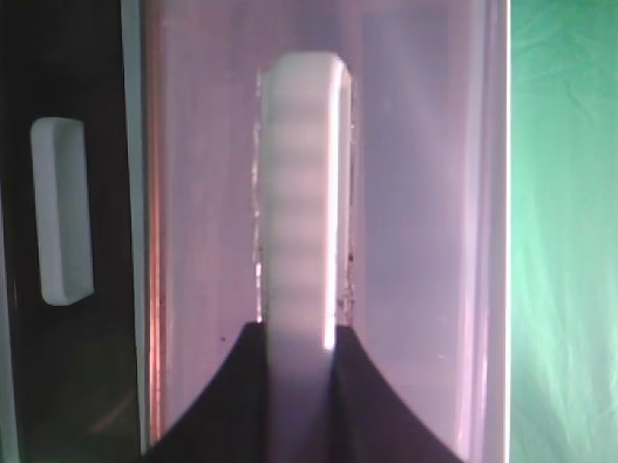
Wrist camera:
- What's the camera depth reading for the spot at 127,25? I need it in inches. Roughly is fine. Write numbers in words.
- Twelve inches.
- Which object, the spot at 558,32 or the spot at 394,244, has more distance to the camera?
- The spot at 558,32.
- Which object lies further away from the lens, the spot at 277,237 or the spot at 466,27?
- The spot at 466,27.
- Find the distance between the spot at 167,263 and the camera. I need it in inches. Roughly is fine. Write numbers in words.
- Thirteen inches.
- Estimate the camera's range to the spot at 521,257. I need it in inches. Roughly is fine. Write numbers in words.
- Nineteen inches.
